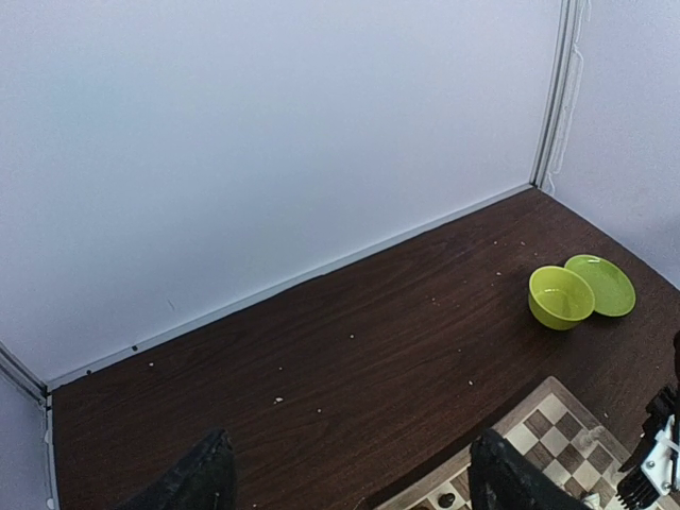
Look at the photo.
Operator: Measure how far point (x=277, y=324) and point (x=136, y=67) are from each other. [centimeters] Roughly is fine. Spell it out.
Robot: forty centimetres
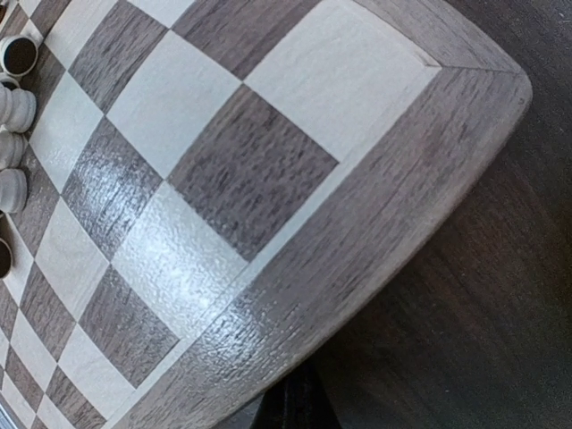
Operator: Measure how far point (x=98, y=298) and point (x=217, y=234) are from each other. [centimeters] Roughly is fine. Spell it out.
Robot: five centimetres
